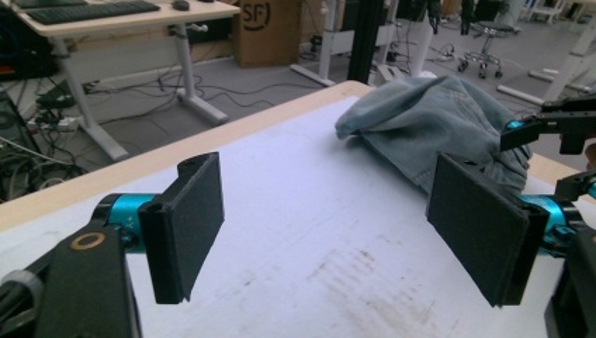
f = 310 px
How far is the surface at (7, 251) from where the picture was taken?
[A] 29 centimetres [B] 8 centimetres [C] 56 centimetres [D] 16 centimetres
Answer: A
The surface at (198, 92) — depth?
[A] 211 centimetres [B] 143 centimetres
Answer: A
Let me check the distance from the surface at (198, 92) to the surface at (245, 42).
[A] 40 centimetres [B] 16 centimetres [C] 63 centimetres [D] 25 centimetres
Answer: C
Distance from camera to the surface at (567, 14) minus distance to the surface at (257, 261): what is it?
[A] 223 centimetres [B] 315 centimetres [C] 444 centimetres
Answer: C
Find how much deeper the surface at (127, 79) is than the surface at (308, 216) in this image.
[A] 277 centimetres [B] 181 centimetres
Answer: B
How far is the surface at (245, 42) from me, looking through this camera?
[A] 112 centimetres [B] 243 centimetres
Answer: B
